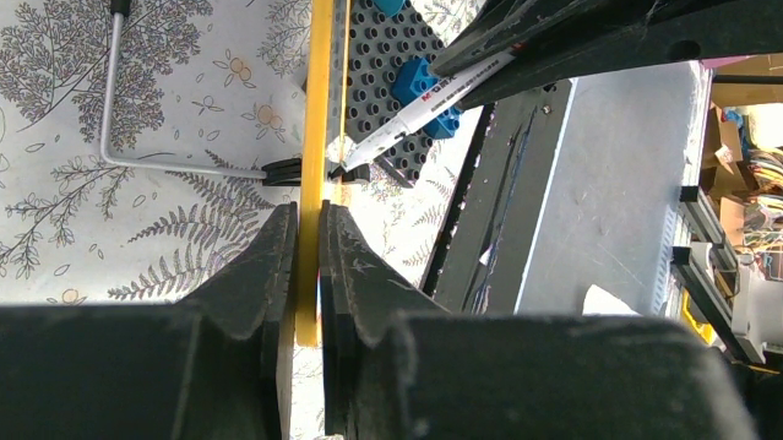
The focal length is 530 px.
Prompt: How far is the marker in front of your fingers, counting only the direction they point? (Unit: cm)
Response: Approximately 6.1 centimeters.

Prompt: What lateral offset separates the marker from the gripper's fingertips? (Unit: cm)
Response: Right by 4.5 centimeters.

